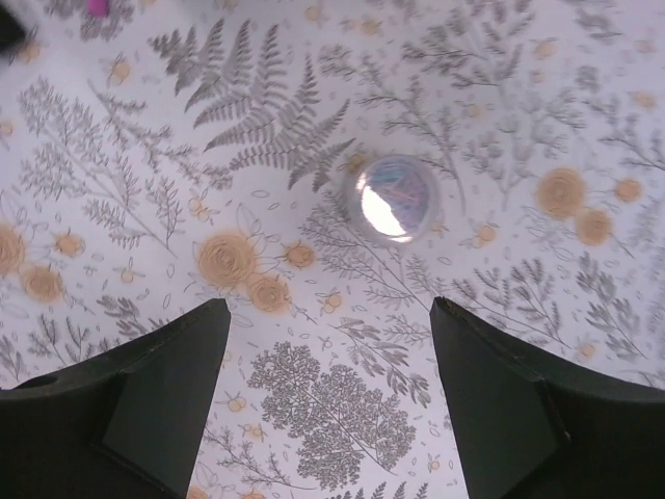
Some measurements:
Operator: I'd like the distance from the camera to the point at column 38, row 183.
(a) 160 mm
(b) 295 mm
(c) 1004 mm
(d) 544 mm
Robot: b
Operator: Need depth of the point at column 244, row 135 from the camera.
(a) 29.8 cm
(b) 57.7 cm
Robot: a
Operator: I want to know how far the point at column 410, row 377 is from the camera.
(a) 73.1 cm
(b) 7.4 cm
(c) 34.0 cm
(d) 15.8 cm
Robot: c
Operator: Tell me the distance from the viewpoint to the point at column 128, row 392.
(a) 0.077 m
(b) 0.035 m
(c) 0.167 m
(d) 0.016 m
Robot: a
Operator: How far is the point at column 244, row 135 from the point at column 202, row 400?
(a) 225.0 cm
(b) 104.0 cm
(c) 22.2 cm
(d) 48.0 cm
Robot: c
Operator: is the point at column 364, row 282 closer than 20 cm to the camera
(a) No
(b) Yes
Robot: a
